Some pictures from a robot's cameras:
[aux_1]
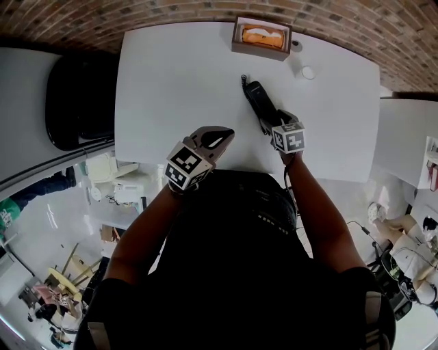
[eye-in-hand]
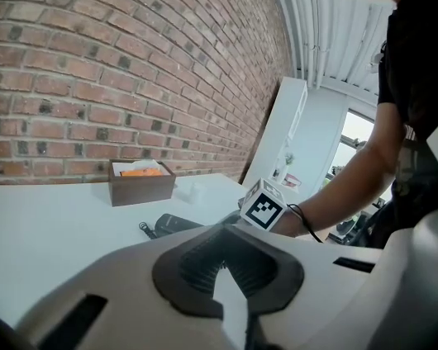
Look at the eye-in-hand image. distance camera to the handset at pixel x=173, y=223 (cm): 27.7
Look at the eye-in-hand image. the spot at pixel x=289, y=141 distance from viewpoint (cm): 129.5
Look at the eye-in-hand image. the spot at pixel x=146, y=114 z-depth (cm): 39.6
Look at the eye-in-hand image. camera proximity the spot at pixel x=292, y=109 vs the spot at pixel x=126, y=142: spot at pixel x=126, y=142
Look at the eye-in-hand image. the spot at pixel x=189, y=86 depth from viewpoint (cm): 46.3
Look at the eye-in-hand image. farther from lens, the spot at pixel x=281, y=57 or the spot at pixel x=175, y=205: spot at pixel x=281, y=57
